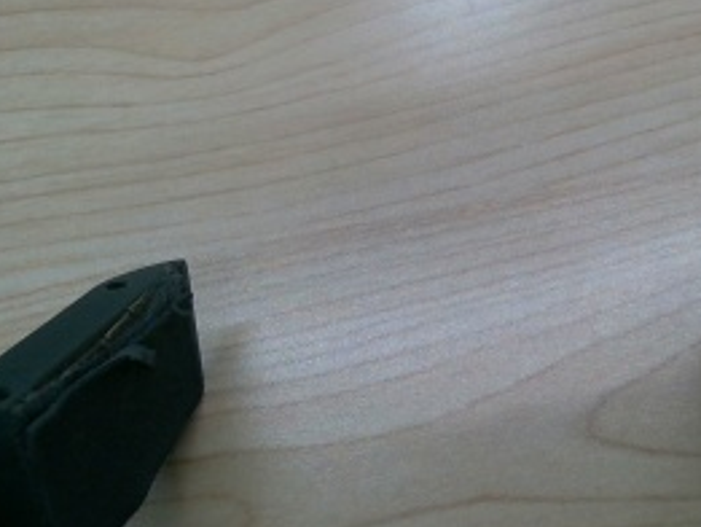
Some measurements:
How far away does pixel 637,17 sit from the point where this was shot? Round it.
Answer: 0.12 metres.
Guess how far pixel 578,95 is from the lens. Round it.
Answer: 0.12 metres.
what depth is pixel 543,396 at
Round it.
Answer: 0.09 metres.
